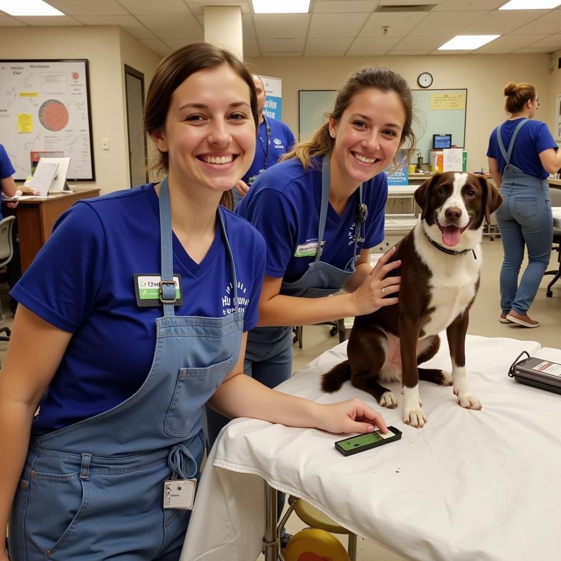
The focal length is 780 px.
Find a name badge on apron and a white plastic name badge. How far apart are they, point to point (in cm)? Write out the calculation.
Name badge on apron: at (153, 289), depth ≈ 137.7 cm
White plastic name badge: at (179, 493), depth ≈ 141.9 cm
Offset in the image plane ≈ 37.4 cm
Depth offset = 141.9 - 137.7 = 4.2 cm
Total distance = √(offset in the image plane² + depth offset²) = √(37.4² + 4.2²) = 37.6 cm
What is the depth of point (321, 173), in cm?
162.0
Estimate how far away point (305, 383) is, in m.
1.590
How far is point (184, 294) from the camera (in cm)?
140.1
